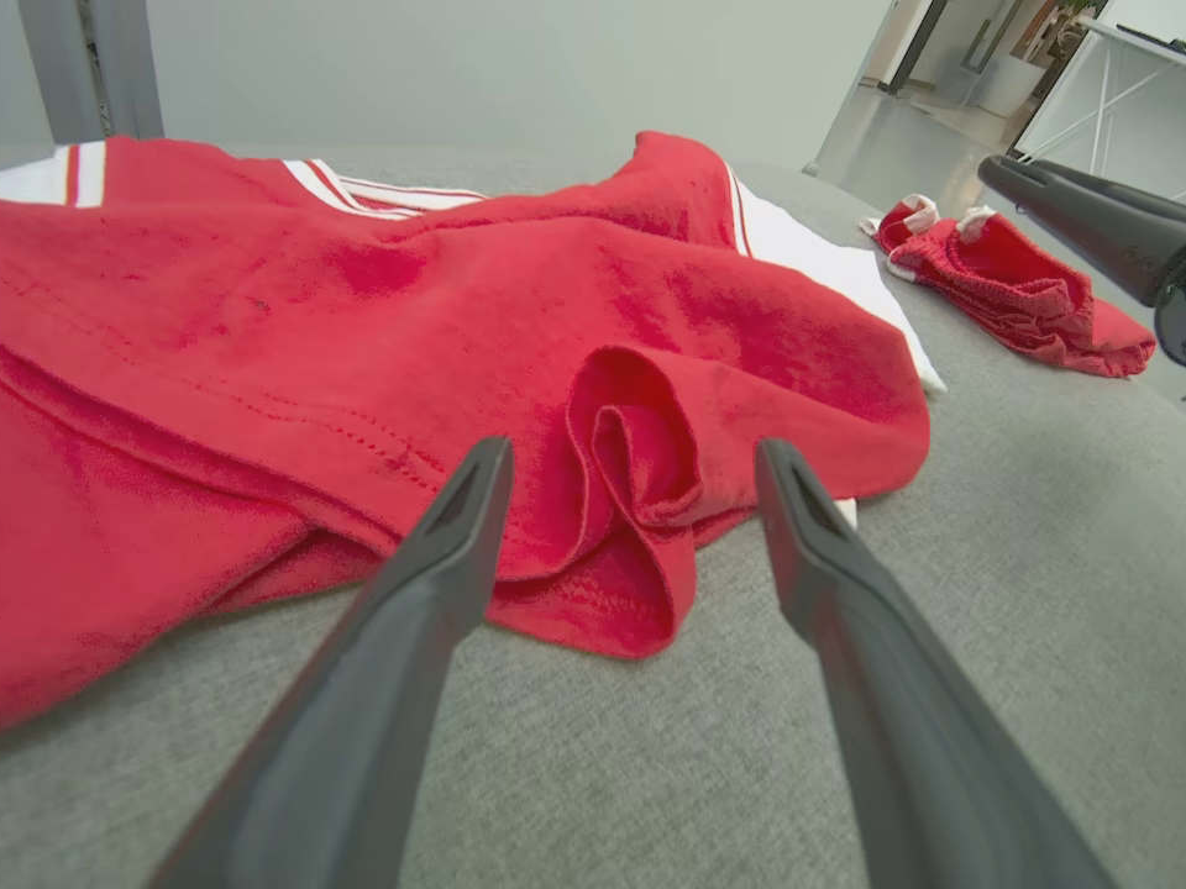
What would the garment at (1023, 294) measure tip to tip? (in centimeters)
Around 18.6 centimeters long.
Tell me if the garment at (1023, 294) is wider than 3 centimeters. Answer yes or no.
yes
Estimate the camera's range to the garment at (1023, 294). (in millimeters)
331 millimeters.
